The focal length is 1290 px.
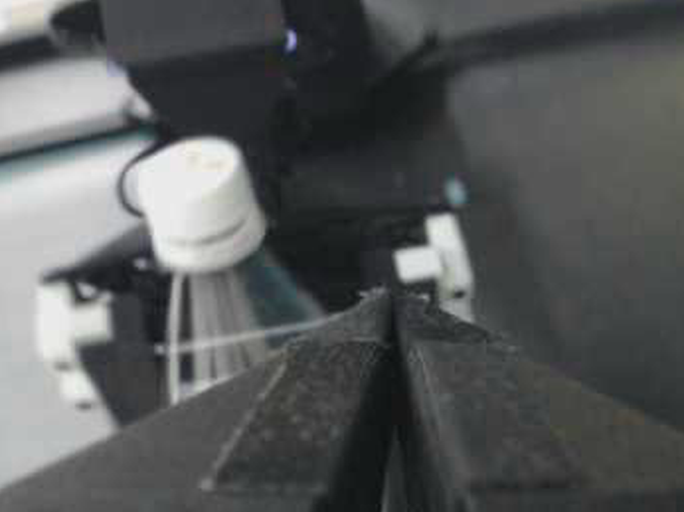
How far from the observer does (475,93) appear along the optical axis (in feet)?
2.212

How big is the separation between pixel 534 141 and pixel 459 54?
0.345ft

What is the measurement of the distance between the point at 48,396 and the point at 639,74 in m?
0.335

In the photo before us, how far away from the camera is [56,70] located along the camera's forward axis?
78.9 cm

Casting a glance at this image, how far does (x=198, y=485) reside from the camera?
0.090 m

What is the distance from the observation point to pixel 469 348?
4.96 inches

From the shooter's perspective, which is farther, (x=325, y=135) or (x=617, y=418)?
(x=325, y=135)

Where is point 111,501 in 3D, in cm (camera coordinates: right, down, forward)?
(-1.5, 1.7, 8.7)

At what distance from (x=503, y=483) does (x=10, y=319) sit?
0.545 m

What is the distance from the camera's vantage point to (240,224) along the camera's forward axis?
378mm

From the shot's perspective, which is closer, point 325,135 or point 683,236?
point 683,236

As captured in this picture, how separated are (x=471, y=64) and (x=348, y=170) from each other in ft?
0.366

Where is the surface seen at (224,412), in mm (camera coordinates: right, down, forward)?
(-10, 13, 107)

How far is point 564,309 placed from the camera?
0.526m

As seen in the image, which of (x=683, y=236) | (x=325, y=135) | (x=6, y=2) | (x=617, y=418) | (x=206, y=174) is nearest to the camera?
(x=617, y=418)

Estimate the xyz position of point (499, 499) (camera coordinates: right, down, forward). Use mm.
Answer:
(11, 17, 87)

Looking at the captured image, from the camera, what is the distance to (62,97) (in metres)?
0.758

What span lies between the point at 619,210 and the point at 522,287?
0.064 m

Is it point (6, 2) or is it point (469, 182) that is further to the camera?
point (6, 2)

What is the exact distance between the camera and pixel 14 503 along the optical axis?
0.283 ft

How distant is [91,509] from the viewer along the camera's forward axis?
0.086 metres

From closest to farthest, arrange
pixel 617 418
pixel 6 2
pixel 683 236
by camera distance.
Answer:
pixel 617 418 → pixel 683 236 → pixel 6 2

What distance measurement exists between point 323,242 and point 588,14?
339mm
